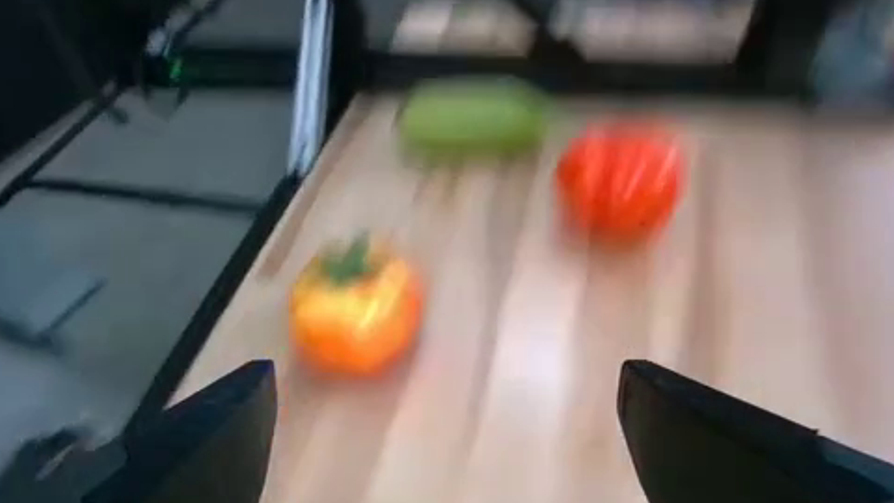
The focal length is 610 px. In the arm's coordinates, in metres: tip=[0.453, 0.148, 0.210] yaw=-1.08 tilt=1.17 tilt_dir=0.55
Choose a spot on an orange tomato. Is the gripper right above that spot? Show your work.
Orange tomato: at (356, 291)
Where the gripper would land: below the picture
Offset right in the picture ≈ -0.057 m
Offset up in the picture ≈ 0.174 m
Picture right, in the arm's axes = (cos(yaw), sin(yaw)) = (cos(-1.08), sin(-1.08)) = (0.471, -0.882)
Picture up, in the arm's axes = (-sin(yaw), cos(yaw)) = (0.882, 0.471)
Move = offset right × picture right + offset up × picture up = -0.057 × (0.471, -0.882) + 0.174 × (0.882, 0.471) = (0.127, 0.132) m
Goal = tip + move = (0.453, 0.148) + (0.127, 0.132) = (0.580, 0.280) m
Distance to move = √(0.127² + 0.132²) = 0.183 m
Lined up (within 0.02 m)? 0.183 ≥ 0.02, so no
